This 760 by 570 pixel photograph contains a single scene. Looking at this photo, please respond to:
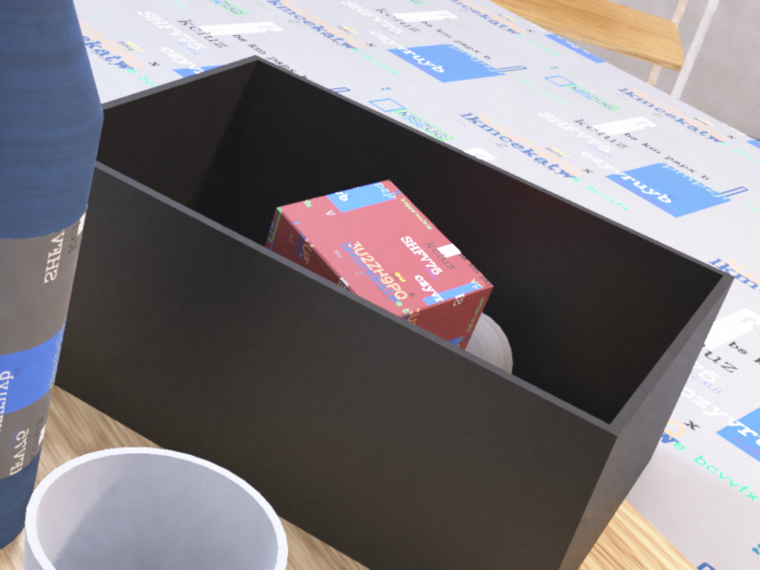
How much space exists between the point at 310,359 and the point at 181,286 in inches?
2.72

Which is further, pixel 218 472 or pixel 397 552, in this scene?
pixel 397 552

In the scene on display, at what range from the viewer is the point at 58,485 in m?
0.422

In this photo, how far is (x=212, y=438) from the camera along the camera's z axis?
60.7 centimetres

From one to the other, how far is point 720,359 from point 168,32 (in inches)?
21.21

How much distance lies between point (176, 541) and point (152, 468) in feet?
0.097

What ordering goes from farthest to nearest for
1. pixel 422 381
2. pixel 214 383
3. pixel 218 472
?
pixel 214 383, pixel 422 381, pixel 218 472

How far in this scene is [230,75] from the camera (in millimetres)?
740

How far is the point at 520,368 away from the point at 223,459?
0.208 metres

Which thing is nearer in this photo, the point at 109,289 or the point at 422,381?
the point at 422,381

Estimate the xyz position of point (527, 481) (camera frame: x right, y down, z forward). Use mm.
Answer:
(60, 80, 536)

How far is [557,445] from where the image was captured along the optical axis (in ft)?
1.720

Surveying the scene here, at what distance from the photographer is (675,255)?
68.3 centimetres

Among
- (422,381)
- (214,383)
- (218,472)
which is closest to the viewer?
(218,472)

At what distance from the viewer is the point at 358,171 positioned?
2.475ft

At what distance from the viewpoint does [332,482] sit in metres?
0.583

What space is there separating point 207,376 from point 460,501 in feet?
0.424

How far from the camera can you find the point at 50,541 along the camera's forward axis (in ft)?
1.406

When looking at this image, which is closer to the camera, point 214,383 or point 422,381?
point 422,381

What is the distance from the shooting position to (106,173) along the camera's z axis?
1.922ft

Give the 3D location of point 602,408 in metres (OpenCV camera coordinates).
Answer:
(0.124, 0.069, 0.731)

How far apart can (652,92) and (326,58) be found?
0.371 metres

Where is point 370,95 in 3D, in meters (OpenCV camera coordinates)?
(-0.008, -0.160, 1.113)
